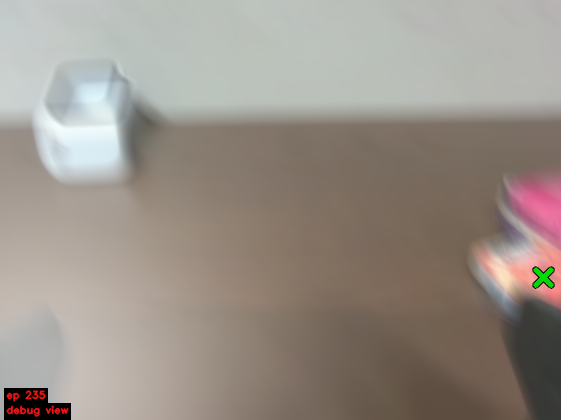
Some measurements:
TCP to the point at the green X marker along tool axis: 176 mm
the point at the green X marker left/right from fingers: 184 mm right
